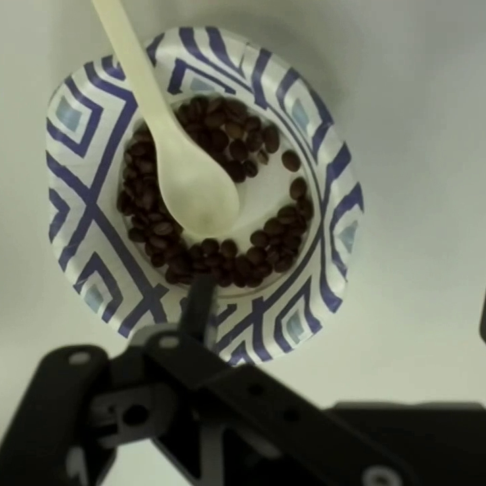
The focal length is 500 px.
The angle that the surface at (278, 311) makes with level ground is 66°.
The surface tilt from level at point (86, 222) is 65°.
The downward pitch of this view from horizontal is 62°.
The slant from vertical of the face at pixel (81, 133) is 28°.
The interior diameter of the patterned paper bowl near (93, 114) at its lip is 5.3 inches.
